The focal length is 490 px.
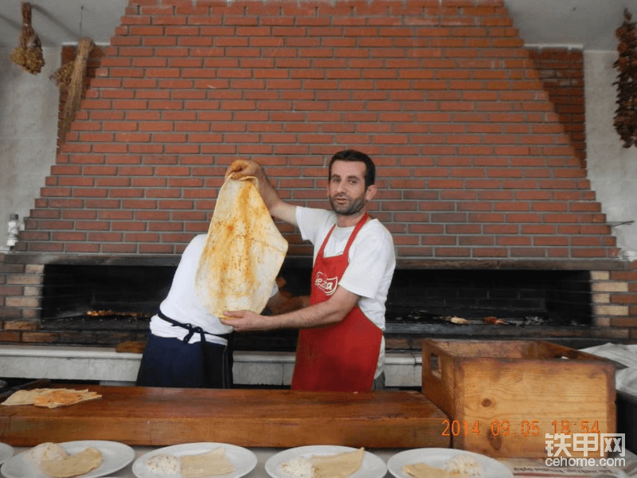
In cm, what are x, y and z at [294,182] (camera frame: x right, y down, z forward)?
(-16, -37, 313)

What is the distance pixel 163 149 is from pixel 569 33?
3.14 meters

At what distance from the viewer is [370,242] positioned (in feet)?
6.10

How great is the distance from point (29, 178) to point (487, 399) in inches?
166

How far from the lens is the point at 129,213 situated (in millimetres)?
3098

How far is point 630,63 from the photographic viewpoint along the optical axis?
314cm

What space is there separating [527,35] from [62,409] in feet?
12.9

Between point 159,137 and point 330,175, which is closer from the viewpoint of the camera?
point 330,175

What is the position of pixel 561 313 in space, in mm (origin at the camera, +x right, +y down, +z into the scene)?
(1646, 504, 3287)

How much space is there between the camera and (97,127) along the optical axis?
313 cm

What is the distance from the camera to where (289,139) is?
10.3ft

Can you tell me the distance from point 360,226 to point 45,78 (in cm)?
354

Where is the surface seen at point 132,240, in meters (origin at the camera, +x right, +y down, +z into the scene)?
(-1.18, 0.01, 3.08)

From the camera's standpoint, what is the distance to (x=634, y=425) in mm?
1143

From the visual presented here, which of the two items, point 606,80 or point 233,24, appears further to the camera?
point 606,80

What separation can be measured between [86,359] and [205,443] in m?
1.94

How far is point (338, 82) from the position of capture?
10.4 ft

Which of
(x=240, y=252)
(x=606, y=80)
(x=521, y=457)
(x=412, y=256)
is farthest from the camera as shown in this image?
(x=606, y=80)

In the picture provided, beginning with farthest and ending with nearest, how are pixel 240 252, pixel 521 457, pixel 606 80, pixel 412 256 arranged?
pixel 606 80
pixel 412 256
pixel 240 252
pixel 521 457

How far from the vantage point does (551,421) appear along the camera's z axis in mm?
1077

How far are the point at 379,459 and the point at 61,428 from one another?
71 cm

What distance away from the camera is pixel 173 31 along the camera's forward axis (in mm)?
3213

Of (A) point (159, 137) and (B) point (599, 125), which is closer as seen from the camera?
(A) point (159, 137)
